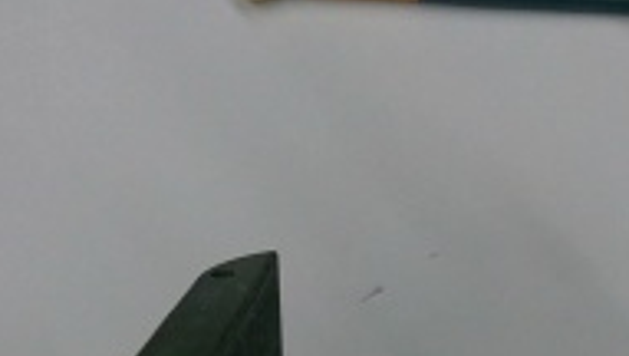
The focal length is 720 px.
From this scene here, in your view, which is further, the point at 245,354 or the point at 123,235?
the point at 123,235

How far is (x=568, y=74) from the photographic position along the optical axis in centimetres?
20.9

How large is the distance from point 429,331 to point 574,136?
7.2cm

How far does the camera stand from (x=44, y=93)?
20.5 cm

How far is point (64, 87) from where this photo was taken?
8.11 inches

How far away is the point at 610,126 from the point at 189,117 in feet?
0.39

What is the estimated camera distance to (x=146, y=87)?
20.6 cm

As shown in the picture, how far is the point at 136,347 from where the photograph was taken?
0.581ft

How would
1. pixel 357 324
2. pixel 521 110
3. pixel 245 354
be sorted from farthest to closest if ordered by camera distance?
pixel 521 110 > pixel 357 324 > pixel 245 354

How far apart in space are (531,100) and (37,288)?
0.14m

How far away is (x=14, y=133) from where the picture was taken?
200 mm

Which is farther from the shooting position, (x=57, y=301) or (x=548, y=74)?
(x=548, y=74)

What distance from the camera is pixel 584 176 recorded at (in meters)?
0.20

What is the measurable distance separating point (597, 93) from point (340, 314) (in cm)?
10.1

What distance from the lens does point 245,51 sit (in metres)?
0.21

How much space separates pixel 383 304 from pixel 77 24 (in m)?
0.12

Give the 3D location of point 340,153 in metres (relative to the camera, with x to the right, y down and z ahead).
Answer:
(0.008, -0.006, 0.199)

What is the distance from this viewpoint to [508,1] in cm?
21.5

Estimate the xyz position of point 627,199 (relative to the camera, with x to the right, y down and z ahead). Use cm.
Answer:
(8.8, 0.6, 19.3)

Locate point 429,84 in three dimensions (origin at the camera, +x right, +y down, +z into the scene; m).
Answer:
(0.034, -0.027, 0.208)

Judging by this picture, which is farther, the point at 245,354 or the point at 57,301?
the point at 57,301

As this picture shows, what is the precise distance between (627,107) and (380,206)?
8.1 centimetres

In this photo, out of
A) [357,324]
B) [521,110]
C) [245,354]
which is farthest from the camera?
[521,110]
